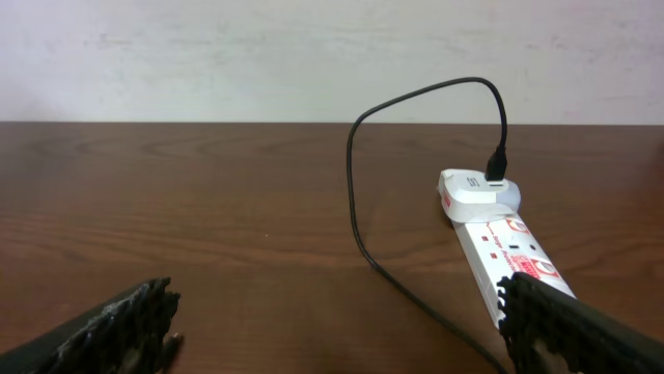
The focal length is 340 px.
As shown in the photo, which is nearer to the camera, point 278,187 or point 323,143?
point 278,187

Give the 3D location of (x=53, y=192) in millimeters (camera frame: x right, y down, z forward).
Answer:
(-371, 10, 449)

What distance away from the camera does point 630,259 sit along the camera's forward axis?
12.59 inches

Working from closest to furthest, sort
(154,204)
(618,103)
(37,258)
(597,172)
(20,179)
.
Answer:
(37,258) → (154,204) → (597,172) → (20,179) → (618,103)

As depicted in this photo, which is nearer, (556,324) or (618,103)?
(556,324)

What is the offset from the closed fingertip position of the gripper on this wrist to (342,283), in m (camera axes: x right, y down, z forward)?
(0.013, 0.052, 0.204)

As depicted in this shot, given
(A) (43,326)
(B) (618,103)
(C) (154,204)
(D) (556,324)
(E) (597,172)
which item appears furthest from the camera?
(B) (618,103)

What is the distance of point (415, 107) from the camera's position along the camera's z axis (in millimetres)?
584

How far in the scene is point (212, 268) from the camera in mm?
320

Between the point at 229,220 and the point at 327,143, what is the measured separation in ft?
0.709

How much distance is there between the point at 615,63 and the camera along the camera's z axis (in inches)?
20.79

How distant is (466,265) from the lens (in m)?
0.309

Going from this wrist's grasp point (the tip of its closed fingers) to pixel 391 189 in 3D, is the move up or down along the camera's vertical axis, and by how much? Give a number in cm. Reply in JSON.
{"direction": "up", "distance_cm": 3.0}

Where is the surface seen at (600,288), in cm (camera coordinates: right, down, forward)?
(23.7, 9.0, 29.1)

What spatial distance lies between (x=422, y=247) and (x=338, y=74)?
346 mm

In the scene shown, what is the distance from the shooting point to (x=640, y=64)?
0.527 m

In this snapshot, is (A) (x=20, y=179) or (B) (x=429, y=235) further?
(A) (x=20, y=179)

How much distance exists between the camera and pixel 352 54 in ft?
1.785

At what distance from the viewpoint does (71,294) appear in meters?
0.302

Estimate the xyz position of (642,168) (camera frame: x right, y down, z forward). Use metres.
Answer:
(0.426, -0.022, 0.452)

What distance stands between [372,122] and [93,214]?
1.442 feet

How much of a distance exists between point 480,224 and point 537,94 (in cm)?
36.4

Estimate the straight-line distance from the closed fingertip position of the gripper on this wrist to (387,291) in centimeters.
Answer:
20.8

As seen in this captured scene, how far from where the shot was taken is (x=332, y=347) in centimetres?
24.9

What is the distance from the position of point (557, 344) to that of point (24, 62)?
802 millimetres

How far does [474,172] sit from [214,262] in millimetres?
277

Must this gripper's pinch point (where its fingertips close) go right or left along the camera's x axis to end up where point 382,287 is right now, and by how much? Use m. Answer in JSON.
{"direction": "right", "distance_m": 0.047}
